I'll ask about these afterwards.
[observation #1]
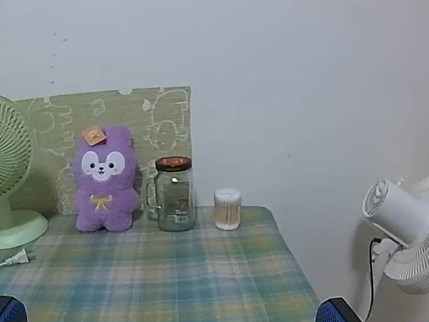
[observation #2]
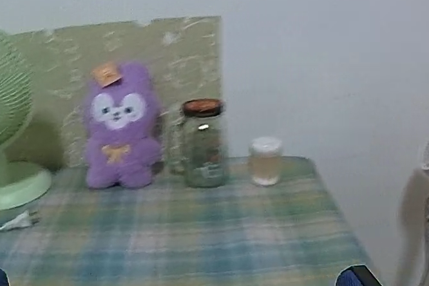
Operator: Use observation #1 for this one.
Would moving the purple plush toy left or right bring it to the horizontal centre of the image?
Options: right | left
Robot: right
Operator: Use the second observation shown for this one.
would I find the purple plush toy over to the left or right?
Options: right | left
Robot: left
